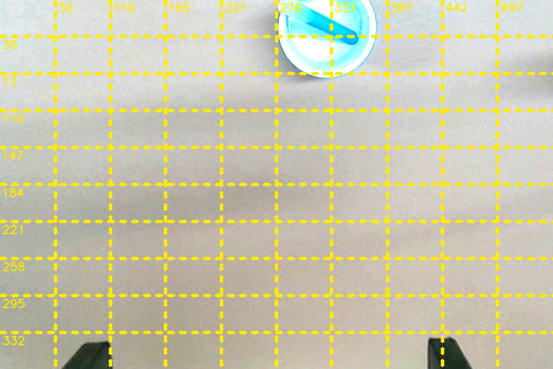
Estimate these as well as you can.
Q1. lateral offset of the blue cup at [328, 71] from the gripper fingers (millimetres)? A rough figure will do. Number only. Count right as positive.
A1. 35

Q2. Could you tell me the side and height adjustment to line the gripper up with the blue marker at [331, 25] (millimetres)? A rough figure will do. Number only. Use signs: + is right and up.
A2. (41, 147)

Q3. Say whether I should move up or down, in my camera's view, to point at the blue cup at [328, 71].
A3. up

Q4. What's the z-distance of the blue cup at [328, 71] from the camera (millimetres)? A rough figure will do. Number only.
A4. 509

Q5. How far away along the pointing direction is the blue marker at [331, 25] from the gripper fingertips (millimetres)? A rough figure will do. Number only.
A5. 417

